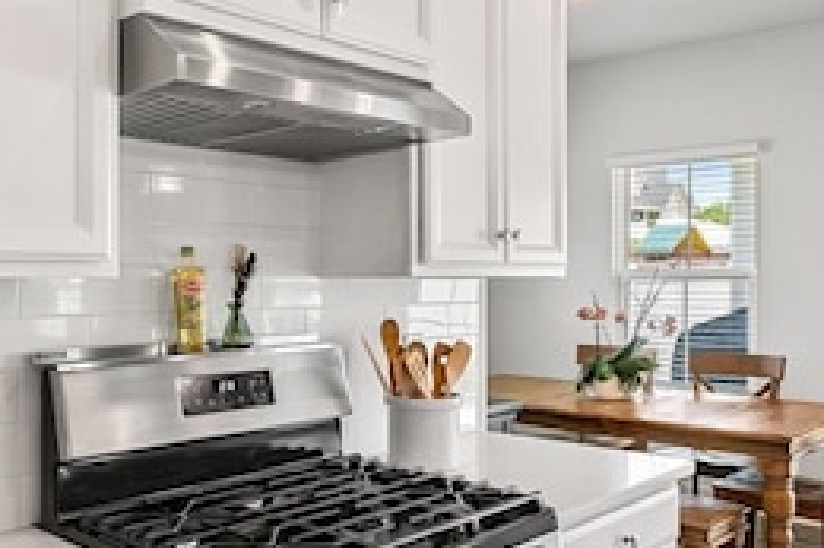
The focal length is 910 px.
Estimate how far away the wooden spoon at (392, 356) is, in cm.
226.1
